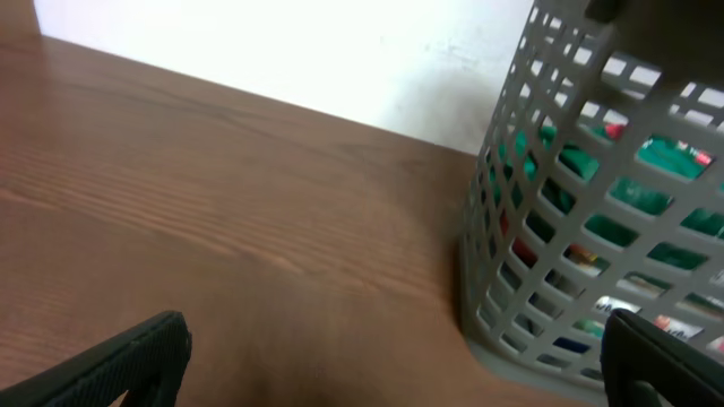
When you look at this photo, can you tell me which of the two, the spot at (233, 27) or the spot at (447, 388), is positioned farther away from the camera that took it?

the spot at (233, 27)

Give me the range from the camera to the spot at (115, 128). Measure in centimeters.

43.9 cm

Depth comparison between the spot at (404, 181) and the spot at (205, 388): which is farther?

the spot at (404, 181)

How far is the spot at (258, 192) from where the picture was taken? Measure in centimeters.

41.0 cm

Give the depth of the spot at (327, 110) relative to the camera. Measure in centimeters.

62.2 cm

